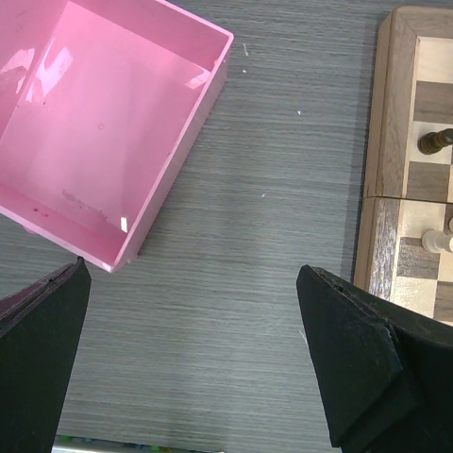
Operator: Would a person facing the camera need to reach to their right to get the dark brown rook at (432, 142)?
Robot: no
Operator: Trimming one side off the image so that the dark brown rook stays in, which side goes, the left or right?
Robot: left
